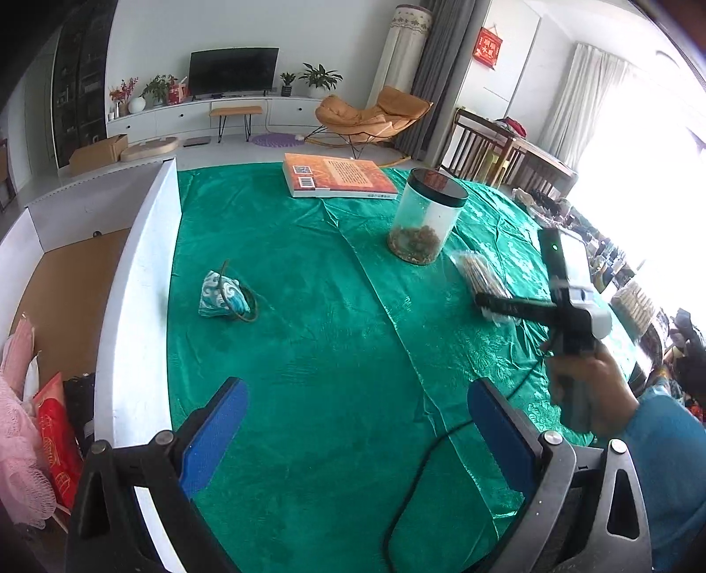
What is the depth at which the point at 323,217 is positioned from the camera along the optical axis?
1.346ft

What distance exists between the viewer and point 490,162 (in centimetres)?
186.9

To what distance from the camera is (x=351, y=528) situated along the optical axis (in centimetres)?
15.3

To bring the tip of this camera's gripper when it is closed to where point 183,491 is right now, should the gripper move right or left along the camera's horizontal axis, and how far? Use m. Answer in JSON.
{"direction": "left", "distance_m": 0.043}

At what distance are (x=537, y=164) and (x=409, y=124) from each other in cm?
184.3

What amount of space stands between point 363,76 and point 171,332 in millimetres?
3064

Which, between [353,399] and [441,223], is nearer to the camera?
[353,399]

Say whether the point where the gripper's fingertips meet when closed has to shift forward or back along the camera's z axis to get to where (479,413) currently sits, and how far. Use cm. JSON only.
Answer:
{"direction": "back", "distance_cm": 3.2}

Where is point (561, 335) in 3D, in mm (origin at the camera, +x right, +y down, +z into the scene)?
(170, 27, 178)

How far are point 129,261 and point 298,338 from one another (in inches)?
6.73

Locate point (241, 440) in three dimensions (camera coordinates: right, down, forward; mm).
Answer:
(-92, 110, 182)

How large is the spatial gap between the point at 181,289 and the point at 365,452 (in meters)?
0.255

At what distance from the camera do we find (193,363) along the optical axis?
0.212 meters

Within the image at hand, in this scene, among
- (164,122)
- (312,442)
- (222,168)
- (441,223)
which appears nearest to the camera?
(312,442)

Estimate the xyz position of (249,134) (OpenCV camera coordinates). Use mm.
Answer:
(-1006, -1585, 2052)

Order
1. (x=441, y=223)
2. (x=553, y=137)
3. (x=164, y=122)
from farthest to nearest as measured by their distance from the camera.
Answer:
1. (x=553, y=137)
2. (x=164, y=122)
3. (x=441, y=223)

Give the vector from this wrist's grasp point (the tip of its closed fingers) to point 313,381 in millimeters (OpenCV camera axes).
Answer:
(-38, 36, 103)

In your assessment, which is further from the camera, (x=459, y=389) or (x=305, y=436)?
(x=459, y=389)

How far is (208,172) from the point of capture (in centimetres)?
44.9

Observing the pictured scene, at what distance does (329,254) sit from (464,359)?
213 millimetres

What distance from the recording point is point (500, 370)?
0.286 metres

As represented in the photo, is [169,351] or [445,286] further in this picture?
[445,286]

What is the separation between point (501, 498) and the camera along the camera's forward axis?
18.2cm

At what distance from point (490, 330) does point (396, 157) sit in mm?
2421

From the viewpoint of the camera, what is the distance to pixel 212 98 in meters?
1.744

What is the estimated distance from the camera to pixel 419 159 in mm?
2411

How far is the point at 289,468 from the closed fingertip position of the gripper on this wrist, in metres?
0.116
